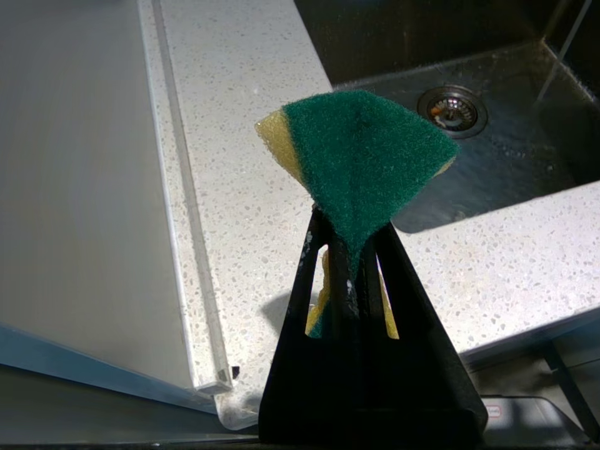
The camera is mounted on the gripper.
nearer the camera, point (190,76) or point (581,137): Point (190,76)
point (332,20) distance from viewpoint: 49.8 centimeters
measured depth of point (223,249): 24.9 centimeters
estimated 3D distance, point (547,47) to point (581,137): 16.8 centimeters
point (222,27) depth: 34.8 centimeters
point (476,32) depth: 58.1 centimeters
